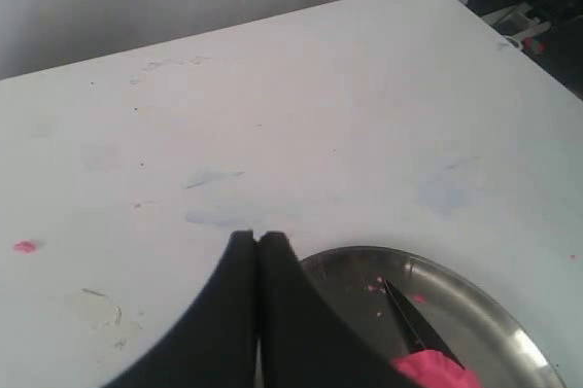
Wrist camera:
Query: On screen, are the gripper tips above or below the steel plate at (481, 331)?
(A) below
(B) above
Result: (B) above
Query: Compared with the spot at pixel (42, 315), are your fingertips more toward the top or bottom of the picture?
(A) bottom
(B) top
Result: (B) top
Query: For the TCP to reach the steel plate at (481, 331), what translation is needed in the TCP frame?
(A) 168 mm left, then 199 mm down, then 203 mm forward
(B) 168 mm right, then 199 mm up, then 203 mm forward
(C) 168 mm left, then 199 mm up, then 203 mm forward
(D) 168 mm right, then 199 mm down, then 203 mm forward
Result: (D) 168 mm right, then 199 mm down, then 203 mm forward
